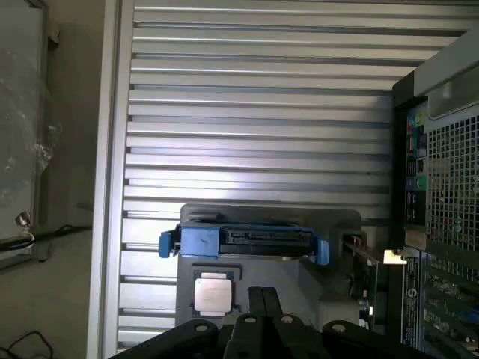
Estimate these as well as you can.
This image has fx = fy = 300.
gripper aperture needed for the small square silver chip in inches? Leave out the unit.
1.7
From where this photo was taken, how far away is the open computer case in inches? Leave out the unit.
10.9
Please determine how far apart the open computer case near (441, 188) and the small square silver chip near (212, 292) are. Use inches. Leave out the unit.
10.2
